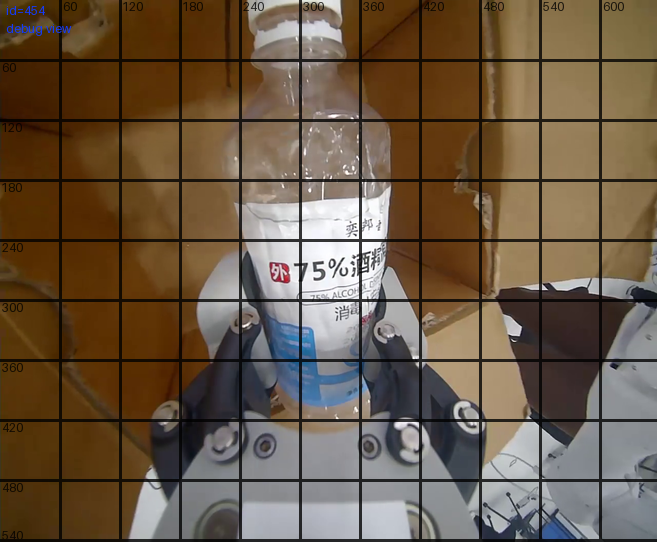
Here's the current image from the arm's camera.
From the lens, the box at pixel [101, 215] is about 21.1cm away.
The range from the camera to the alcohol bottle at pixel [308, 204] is 7.6cm.
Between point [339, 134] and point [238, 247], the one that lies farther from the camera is point [238, 247].
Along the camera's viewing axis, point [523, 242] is 19.2cm out.
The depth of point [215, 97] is 22.5cm.
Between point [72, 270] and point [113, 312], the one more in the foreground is point [72, 270].
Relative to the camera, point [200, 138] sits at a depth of 23.4cm.
